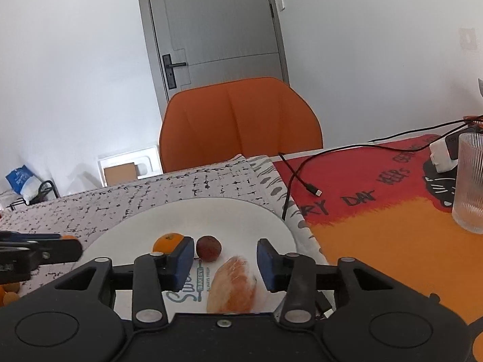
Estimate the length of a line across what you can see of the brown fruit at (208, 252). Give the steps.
Physical span ≈ 2.6 cm
Endpoints: (208, 235), (208, 262)
Span in the image = 262 − 235 = 27 px
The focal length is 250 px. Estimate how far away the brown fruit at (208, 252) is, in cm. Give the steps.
Distance from the camera = focal length × physical span ÷ span in the image = 250 × 2.6 ÷ 27 = 24.1 cm
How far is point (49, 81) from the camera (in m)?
1.404
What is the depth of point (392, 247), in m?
0.211
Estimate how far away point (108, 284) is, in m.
0.076
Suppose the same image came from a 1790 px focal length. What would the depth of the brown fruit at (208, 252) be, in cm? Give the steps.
Distance from the camera = focal length × physical span ÷ span in the image = 1790 × 2.6 ÷ 27 = 172.4 cm
